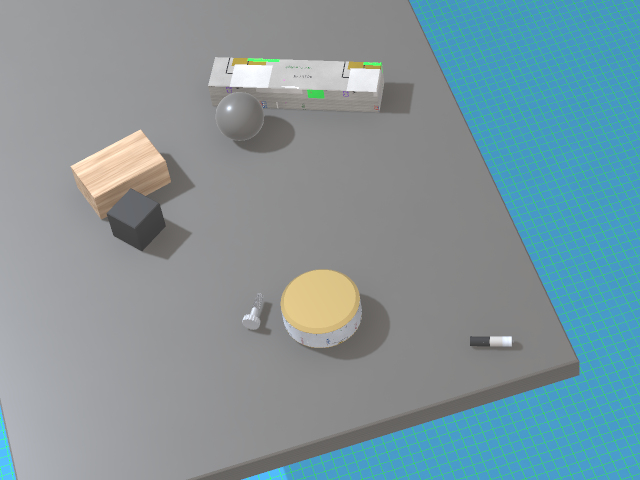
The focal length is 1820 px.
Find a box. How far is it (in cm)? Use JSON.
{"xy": [300, 83], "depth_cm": 213.0}
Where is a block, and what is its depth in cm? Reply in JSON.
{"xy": [120, 172], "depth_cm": 207.1}
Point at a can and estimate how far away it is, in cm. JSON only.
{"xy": [321, 308], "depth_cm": 192.8}
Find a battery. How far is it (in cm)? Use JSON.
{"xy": [491, 341], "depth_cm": 191.0}
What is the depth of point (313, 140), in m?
2.123
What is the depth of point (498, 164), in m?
3.149
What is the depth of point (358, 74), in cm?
212.9
